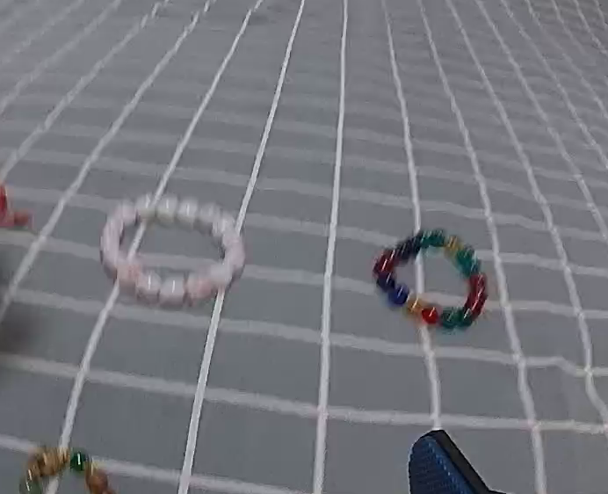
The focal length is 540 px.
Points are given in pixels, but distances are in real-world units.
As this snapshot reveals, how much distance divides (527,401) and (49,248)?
0.249 m

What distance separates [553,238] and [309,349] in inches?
7.63

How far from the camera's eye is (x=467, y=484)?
0.092 m

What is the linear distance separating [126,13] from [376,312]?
43.1 centimetres

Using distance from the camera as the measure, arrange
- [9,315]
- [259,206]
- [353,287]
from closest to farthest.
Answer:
[9,315] → [353,287] → [259,206]

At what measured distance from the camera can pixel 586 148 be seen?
44.4 centimetres

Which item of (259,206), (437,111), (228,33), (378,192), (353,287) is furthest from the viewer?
(228,33)

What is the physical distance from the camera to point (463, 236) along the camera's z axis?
315mm

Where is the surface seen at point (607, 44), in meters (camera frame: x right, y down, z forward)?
(0.479, -0.311, 0.698)

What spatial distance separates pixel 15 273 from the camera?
240 millimetres

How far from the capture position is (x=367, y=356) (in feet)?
0.782

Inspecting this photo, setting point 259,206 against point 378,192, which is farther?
point 378,192

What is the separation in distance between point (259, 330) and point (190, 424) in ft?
0.183

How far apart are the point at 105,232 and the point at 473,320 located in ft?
0.629

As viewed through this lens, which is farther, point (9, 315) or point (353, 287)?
point (353, 287)

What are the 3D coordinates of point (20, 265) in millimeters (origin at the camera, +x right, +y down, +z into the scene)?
(-141, 8, 244)

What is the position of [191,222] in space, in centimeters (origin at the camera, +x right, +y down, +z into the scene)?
(-5.9, -1.3, 28.2)

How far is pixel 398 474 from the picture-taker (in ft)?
0.654

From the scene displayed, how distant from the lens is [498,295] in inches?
11.11

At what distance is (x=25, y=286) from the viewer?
23.6 cm

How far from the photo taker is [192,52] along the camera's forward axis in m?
0.451

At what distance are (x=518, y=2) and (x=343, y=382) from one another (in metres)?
0.732

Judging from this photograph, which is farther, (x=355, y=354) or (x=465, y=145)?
(x=465, y=145)
